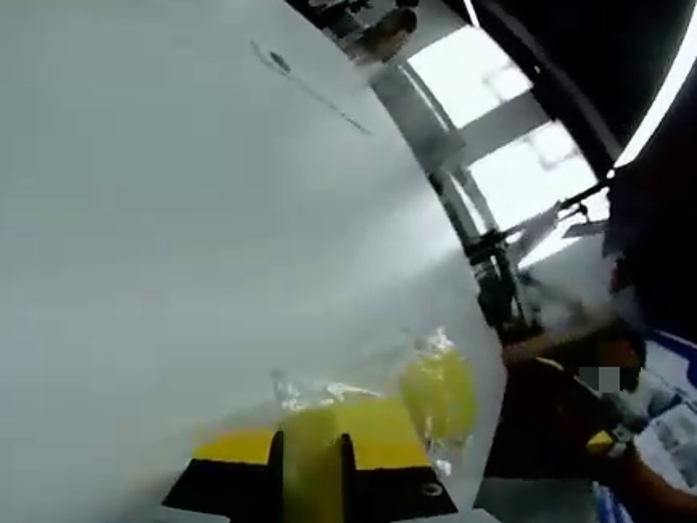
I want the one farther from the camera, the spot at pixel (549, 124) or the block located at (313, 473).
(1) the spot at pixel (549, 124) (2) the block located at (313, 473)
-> 1
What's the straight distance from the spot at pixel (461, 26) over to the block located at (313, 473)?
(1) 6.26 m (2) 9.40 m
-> 1
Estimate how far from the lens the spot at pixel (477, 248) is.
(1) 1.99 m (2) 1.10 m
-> 2
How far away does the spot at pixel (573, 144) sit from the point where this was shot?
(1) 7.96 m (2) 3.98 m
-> 2
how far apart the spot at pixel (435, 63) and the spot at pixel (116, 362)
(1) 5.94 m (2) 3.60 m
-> 1
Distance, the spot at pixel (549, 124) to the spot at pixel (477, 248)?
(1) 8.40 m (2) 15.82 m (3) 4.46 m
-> 3
